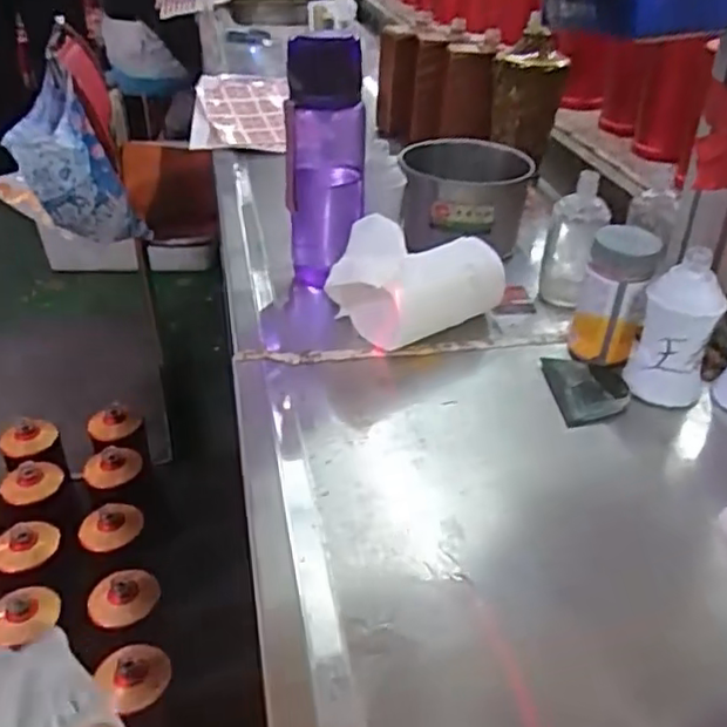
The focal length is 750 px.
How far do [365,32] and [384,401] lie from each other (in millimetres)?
1834

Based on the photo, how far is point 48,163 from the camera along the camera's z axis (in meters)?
1.261

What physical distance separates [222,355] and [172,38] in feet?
3.888

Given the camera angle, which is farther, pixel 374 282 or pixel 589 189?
pixel 589 189

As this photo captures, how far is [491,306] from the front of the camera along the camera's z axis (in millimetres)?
693

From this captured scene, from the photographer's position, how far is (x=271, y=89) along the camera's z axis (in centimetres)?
115.9

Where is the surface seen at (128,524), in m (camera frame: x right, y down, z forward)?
(-0.331, 0.227, 1.052)

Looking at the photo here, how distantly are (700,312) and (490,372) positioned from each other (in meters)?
0.165

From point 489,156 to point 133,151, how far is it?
104.0 centimetres

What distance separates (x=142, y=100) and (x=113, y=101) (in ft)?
2.844

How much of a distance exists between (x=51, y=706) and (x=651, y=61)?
1132mm

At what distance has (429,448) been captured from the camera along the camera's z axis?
53.3 cm

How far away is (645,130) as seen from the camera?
1.011 m

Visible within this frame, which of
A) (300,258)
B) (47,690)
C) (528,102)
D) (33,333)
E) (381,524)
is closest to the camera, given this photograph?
(47,690)

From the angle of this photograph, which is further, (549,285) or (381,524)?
(549,285)

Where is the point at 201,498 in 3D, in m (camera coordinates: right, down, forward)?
(-0.277, 0.231, 1.276)

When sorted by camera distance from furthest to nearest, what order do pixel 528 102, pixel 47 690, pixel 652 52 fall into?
pixel 652 52
pixel 528 102
pixel 47 690

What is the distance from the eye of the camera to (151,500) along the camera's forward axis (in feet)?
4.169

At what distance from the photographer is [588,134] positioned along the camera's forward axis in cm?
111.7

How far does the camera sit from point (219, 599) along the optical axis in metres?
1.106

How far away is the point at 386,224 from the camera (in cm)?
67.0

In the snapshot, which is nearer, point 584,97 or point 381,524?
point 381,524

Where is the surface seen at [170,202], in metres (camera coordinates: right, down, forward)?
(-0.413, -0.346, 1.602)
